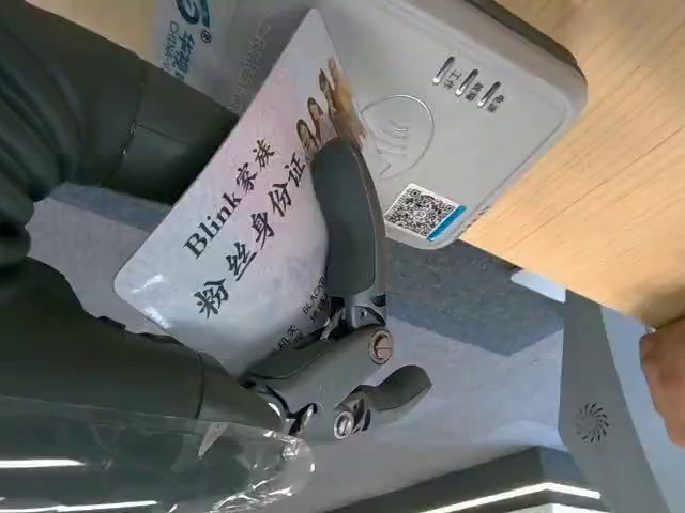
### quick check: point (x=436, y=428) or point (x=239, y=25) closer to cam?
point (x=239, y=25)

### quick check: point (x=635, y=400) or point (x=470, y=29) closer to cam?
point (x=470, y=29)

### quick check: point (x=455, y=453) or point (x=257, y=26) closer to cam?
point (x=257, y=26)

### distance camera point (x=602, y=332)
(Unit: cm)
116

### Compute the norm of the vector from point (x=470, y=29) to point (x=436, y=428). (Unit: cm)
285

